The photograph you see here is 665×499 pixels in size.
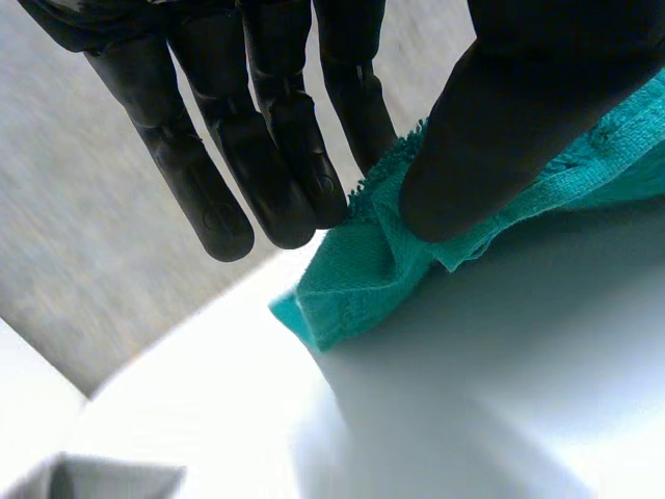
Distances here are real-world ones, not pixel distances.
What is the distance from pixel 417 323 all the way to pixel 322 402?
76 mm

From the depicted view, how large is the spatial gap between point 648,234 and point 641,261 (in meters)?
0.023

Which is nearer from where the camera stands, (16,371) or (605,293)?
(605,293)

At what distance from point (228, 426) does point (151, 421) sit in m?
0.124

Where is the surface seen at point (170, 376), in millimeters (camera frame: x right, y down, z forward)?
(-173, 132, 431)

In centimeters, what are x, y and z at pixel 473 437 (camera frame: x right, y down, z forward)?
(5.9, 7.8, 17.1)

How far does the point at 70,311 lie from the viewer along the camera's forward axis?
0.544 metres

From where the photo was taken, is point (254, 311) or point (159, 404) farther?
point (254, 311)

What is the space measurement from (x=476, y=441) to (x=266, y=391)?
166 mm

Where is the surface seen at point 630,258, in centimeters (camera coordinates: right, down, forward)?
(15.0, 0.3, 20.4)

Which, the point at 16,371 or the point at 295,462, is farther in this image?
the point at 16,371

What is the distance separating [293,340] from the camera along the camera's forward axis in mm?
337

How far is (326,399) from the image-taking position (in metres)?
0.246

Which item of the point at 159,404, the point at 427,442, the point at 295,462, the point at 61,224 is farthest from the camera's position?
the point at 61,224

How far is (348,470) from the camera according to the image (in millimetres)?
193

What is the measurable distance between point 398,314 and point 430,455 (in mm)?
111

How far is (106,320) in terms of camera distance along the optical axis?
0.560 meters

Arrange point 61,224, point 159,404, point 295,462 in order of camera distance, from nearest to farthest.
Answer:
1. point 295,462
2. point 159,404
3. point 61,224

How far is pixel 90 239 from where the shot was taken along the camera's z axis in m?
0.537

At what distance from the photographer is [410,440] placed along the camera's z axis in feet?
0.615

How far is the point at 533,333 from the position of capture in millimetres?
199

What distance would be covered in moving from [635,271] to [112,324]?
23.25 inches

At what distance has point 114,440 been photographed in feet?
1.225
